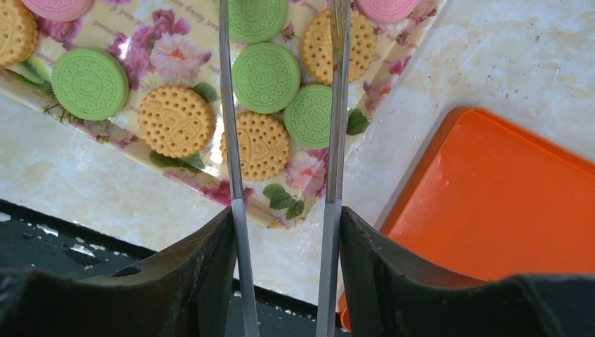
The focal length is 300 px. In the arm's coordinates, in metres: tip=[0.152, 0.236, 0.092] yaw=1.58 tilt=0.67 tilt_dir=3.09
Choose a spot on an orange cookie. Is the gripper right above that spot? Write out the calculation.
Orange cookie: at (176, 126)
Going straight down, the gripper lands at: (286, 177)
Error right in the picture ≈ -0.073 m
Error up in the picture ≈ 0.039 m
Picture right, in the arm's axes = (cos(yaw), sin(yaw)) = (cos(1.58), sin(1.58)) = (-0.009, 1.000)
Picture up, in the arm's axes = (-sin(yaw), cos(yaw)) = (-1.000, -0.009)
Move = error right × picture right + error up × picture up = -0.073 × (-0.009, 1.000) + 0.039 × (-1.000, -0.009) = (-0.038, -0.073) m
New position = tip + move = (0.152, 0.236) + (-0.038, -0.073) = (0.114, 0.163) m
Length of the move = √((-0.038)² + (-0.073)²) = 0.082 m
Lined up (within 0.02 m)? 0.082 ≥ 0.02, so no
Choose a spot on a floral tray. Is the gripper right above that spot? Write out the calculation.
Floral tray: at (158, 33)
Going straight down, the gripper lands at: (286, 177)
Error right in the picture ≈ -0.082 m
Error up in the picture ≈ 0.097 m
Picture right, in the arm's axes = (cos(yaw), sin(yaw)) = (cos(1.58), sin(1.58)) = (-0.009, 1.000)
Picture up, in the arm's axes = (-sin(yaw), cos(yaw)) = (-1.000, -0.009)
Move = error right × picture right + error up × picture up = -0.082 × (-0.009, 1.000) + 0.097 × (-1.000, -0.009) = (-0.096, -0.083) m
New position = tip + move = (0.152, 0.236) + (-0.096, -0.083) = (0.056, 0.153) m
Length of the move = √((-0.096)² + (-0.083)²) = 0.127 m
Lined up (within 0.02 m)? 0.127 ≥ 0.02, so no
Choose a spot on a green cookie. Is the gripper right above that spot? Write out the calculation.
Green cookie: at (90, 80)
Going straight down, the gripper lands at: (286, 177)
Error right in the picture ≈ -0.124 m
Error up in the picture ≈ 0.067 m
Picture right, in the arm's axes = (cos(yaw), sin(yaw)) = (cos(1.58), sin(1.58)) = (-0.009, 1.000)
Picture up, in the arm's axes = (-sin(yaw), cos(yaw)) = (-1.000, -0.009)
Move = error right × picture right + error up × picture up = -0.124 × (-0.009, 1.000) + 0.067 × (-1.000, -0.009) = (-0.066, -0.125) m
New position = tip + move = (0.152, 0.236) + (-0.066, -0.125) = (0.086, 0.111) m
Length of the move = √((-0.066)² + (-0.125)²) = 0.141 m
Lined up (within 0.02 m)? 0.141 ≥ 0.02, so no
